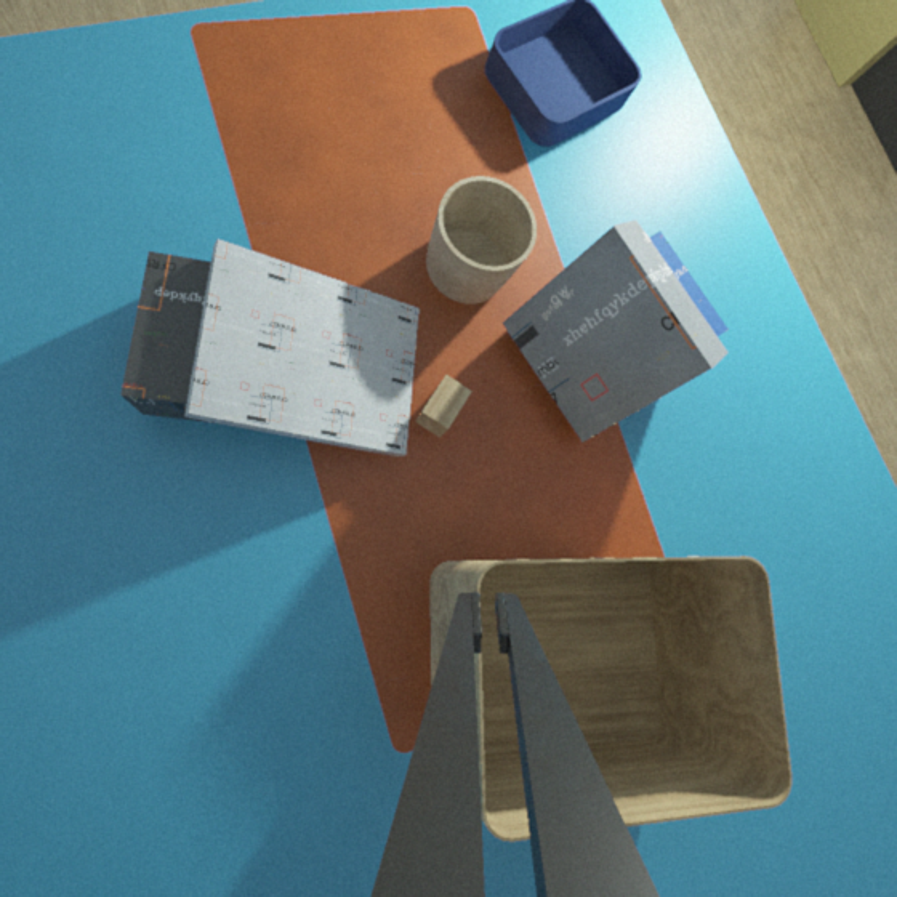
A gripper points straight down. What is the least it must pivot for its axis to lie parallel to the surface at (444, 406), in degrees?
90 degrees
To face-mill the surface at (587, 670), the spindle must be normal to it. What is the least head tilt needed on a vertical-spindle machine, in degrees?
0 degrees
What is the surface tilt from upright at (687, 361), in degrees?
29 degrees
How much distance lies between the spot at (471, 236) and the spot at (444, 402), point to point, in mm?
184 mm
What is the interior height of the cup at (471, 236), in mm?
71 mm
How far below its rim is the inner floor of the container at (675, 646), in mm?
149 mm
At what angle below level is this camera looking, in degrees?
73 degrees
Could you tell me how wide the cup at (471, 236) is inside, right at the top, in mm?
80 mm
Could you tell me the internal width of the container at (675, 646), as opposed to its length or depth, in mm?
156 mm
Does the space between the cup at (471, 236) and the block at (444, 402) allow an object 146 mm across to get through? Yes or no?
no
